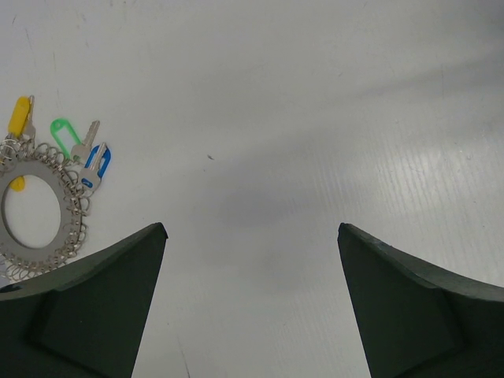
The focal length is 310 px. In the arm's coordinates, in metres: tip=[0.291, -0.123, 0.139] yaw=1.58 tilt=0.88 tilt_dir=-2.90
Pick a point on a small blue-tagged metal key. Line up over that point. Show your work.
Small blue-tagged metal key: at (91, 173)
Spot straight below the gripper: (293, 208)
Gap right in the picture ≈ -0.213 m
Gap up in the picture ≈ 0.033 m
Picture right, in the arm's axes = (cos(yaw), sin(yaw)) = (cos(1.58), sin(1.58)) = (-0.009, 1.000)
Picture up, in the arm's axes = (-sin(yaw), cos(yaw)) = (-1.000, -0.009)
Move = gap right × picture right + gap up × picture up = -0.213 × (-0.009, 1.000) + 0.033 × (-1.000, -0.009) = (-0.031, -0.213) m
Target = tip + move = (0.291, -0.123) + (-0.031, -0.213) = (0.260, -0.336) m
Length of the move = √((-0.031)² + (-0.213)²) = 0.215 m
Lined up before the move (within 0.02 m)? 0.215 ≥ 0.02, so no
